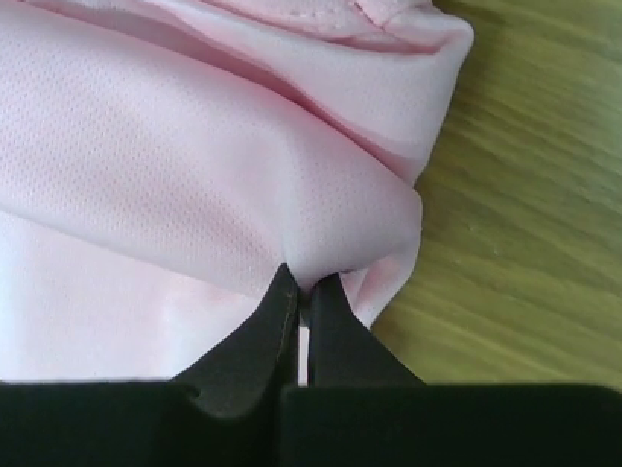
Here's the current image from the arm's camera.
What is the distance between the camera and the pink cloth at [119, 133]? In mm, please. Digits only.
139
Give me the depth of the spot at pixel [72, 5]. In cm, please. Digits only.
14.8
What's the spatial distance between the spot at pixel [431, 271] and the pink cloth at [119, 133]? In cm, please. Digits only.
9.5
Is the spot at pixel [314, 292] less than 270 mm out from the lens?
Yes.
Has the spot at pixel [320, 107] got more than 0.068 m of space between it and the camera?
Yes.
